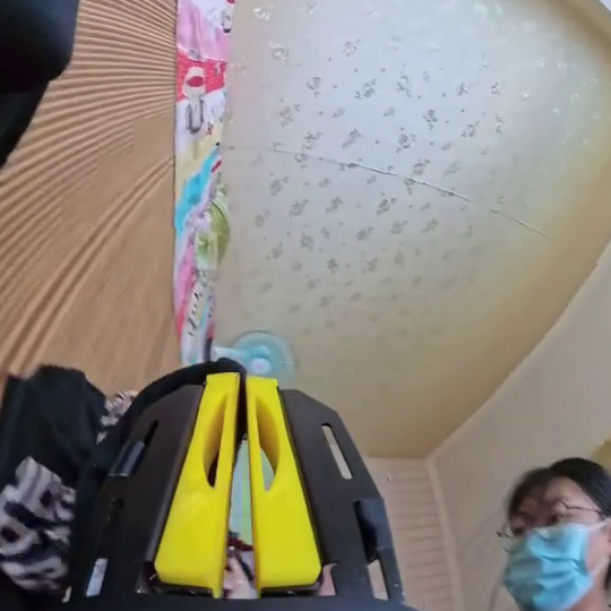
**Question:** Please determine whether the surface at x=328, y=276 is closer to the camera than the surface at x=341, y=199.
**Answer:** Nope.

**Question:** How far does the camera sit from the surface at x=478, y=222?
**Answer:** 1.76 m.

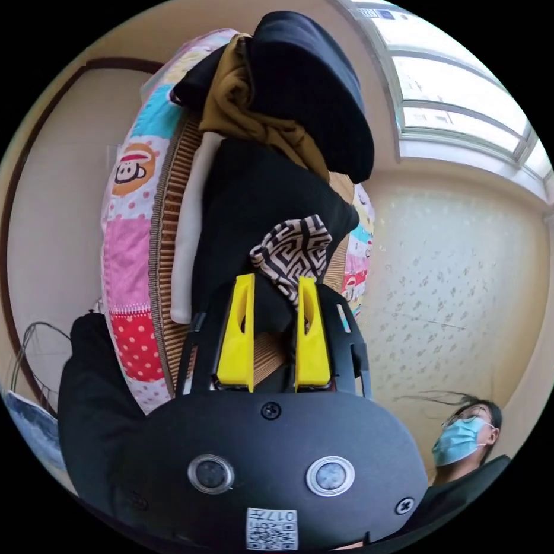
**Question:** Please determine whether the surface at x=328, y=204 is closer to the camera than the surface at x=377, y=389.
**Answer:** Yep.

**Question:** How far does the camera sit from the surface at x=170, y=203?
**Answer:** 0.21 m.

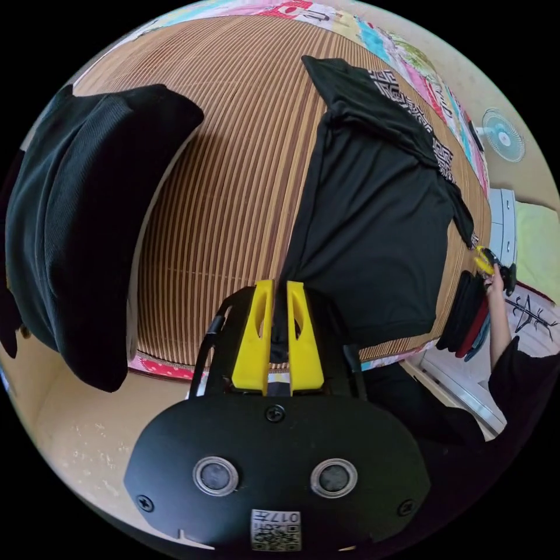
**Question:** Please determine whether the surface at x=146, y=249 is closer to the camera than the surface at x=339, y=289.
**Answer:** Yep.

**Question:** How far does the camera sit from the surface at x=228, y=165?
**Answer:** 0.18 m.

